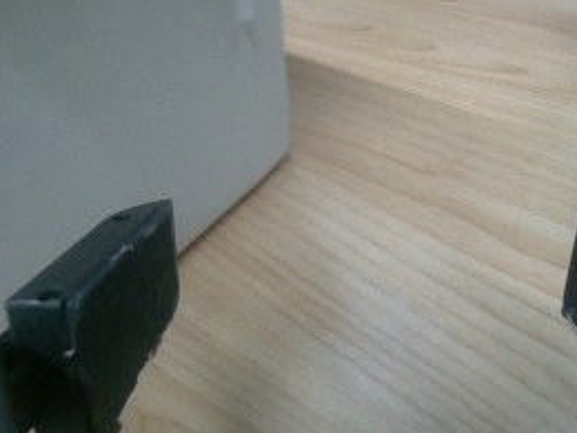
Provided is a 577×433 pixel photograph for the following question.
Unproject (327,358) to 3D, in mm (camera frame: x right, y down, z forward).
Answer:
(11, 40, 137)

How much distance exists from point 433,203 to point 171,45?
0.105 meters

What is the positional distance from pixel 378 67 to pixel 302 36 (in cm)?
5.6

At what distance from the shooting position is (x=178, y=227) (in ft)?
0.514

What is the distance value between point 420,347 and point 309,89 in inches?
5.63

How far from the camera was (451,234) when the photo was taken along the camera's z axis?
0.539ft

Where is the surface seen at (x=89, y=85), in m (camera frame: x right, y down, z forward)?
(-0.045, -0.030, 0.112)

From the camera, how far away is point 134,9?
4.45 inches

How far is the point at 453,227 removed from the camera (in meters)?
0.166

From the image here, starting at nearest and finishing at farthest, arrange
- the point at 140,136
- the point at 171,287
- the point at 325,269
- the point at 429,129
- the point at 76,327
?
1. the point at 76,327
2. the point at 171,287
3. the point at 140,136
4. the point at 325,269
5. the point at 429,129

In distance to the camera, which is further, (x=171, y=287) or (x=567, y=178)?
(x=567, y=178)

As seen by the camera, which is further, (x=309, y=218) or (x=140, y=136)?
(x=309, y=218)

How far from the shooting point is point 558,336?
134 mm

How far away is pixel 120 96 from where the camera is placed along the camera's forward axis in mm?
119

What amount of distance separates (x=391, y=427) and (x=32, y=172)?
0.104 meters

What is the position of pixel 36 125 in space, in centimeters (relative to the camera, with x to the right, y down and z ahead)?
(-5.3, -1.9, 10.5)

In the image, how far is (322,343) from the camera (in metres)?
0.140

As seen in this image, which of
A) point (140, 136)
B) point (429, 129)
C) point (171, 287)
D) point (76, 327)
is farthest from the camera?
point (429, 129)

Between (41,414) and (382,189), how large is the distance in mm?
139

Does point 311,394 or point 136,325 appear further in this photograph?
point 311,394

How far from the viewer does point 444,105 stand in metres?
0.217

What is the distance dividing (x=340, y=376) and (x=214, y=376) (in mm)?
35

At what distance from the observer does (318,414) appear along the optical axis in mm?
127
